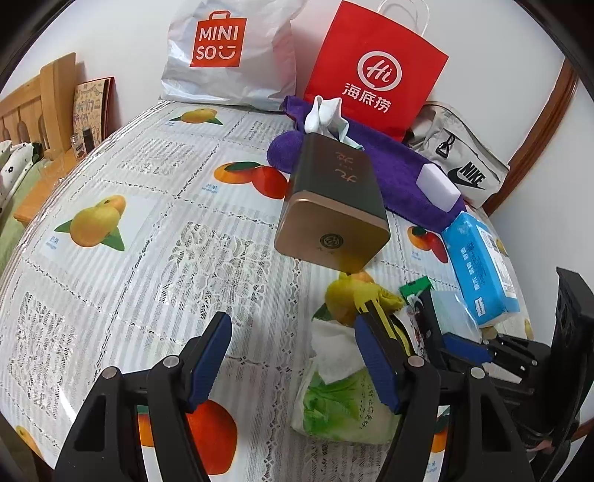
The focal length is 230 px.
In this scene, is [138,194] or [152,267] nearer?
[152,267]

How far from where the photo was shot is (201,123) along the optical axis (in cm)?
27.9

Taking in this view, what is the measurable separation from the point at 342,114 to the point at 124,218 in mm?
414

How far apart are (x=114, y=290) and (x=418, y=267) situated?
0.30 metres

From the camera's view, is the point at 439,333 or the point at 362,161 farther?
the point at 362,161

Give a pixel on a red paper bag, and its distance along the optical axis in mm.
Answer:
(375,70), 292 mm

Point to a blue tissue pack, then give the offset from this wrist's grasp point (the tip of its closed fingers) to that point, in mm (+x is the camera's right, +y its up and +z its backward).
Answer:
[479, 267], offset (240, 22, -92)

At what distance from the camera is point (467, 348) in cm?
14.9

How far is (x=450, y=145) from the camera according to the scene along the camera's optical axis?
0.37 meters

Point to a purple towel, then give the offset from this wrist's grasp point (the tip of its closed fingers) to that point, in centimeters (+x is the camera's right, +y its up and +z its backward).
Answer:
(393,174), offset (17.7, 18.3, -22.7)

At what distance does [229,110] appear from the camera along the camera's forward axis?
32.4 cm

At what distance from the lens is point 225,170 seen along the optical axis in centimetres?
23.2

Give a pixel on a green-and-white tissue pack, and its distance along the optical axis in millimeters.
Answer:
[338, 404], 115 millimeters

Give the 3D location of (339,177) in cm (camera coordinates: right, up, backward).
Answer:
(3.7, 6.5, -17.4)

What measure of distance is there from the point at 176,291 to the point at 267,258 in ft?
0.25

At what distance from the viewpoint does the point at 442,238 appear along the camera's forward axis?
0.30m

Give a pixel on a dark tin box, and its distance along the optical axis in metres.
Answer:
[334,204], 0.152 metres

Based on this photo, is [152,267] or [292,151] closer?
[152,267]

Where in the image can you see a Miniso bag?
(230, 51)

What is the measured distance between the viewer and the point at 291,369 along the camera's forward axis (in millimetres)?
141

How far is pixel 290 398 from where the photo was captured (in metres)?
0.13

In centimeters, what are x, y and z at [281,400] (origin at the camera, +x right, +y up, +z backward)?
(-0.8, -9.3, -12.7)

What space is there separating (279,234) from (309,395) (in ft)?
0.38
